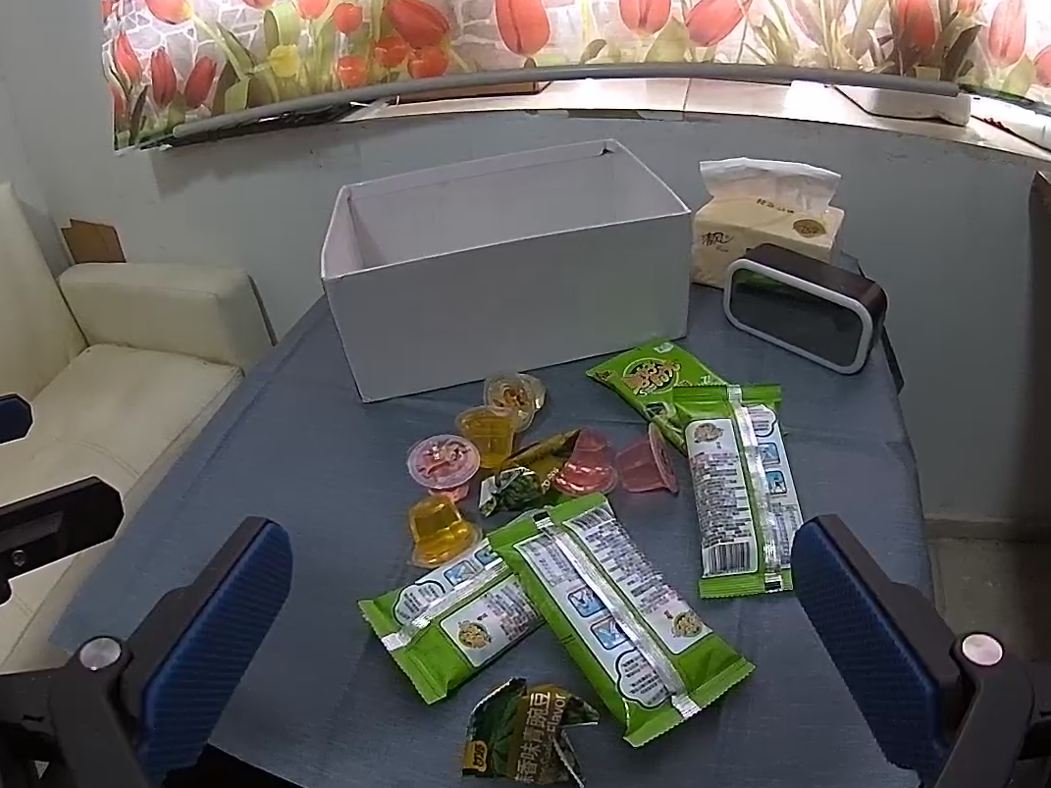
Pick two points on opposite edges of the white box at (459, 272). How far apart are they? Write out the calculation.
Physical span ≈ 28.1 cm
Endpoints: (328, 299), (689, 227)
Span in pixels = √((689 − 328)² + (299 − 227)²) = 368 px
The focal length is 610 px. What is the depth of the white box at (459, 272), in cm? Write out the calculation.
Distance from the camera = focal length × physical span ÷ span in pixels = 610 × 28.1 ÷ 368 = 46.6 cm
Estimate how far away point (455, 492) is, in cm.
37.6
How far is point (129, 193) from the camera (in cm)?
100.4
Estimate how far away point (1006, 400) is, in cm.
71.9
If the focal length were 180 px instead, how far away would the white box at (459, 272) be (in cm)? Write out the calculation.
Distance from the camera = focal length × physical span ÷ span in pixels = 180 × 28.1 ÷ 368 = 13.7 cm
